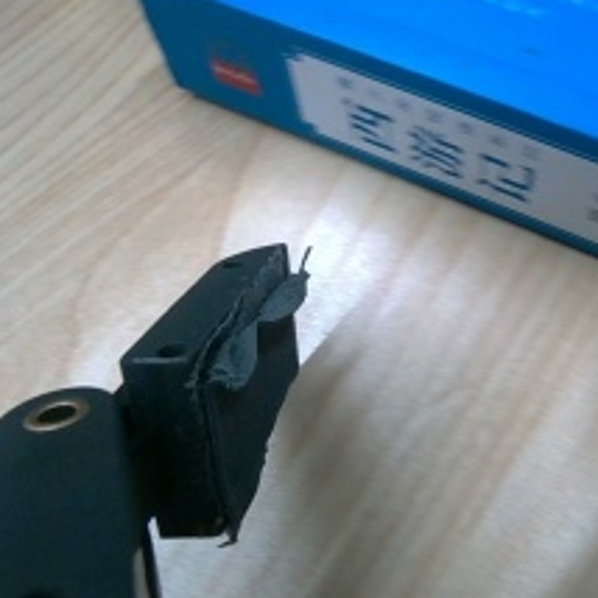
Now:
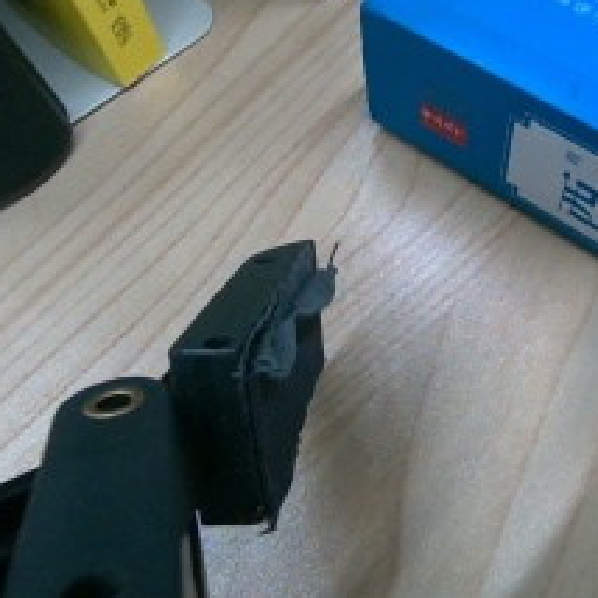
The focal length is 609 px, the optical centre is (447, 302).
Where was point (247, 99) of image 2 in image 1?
out of view
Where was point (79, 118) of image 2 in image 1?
out of view
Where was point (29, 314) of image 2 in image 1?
out of view
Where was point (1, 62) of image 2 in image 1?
out of view
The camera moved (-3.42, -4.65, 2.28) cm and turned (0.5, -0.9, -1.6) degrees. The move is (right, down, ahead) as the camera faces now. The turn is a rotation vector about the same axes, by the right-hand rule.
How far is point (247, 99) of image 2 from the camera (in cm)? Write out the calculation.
Match in image 1: out of view, so can't triangulate
Depth by eye ≈ 13.8 cm
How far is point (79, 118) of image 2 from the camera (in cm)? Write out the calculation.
Match in image 1: out of view, so can't triangulate
Depth by eye ≈ 13.5 cm
